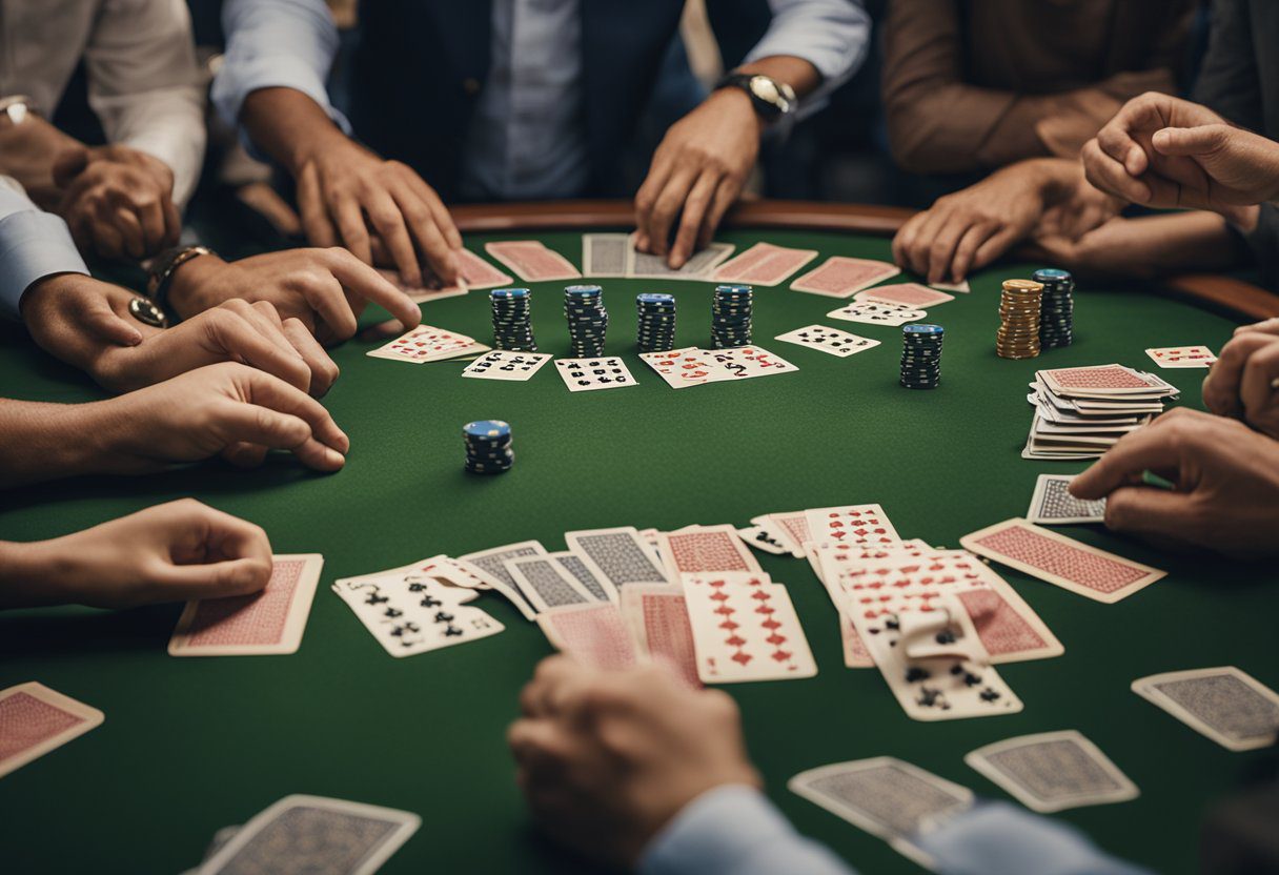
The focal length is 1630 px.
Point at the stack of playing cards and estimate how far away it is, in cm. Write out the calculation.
Pixel: (1090, 409)
Opposite edges: (1031, 429), (1174, 386)
Apparent span = √((1174 - 1031)² + (429 - 386)²) = 149 px
Physical span ≈ 7.9 cm
Depth = focal length × physical span / apparent span = 1630 × 7.9 / 149 = 86.4 cm
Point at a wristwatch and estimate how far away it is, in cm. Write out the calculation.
Pixel: (763, 94)
Opposite edges: (726, 76), (794, 110)
Apparent span = √((794 - 726)² + (110 - 76)²) = 76 px
Physical span ≈ 6.0 cm
Depth = focal length × physical span / apparent span = 1630 × 6.0 / 76 = 128.7 cm
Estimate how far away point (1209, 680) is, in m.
0.661
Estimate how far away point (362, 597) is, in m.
0.716
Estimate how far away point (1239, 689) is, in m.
0.657
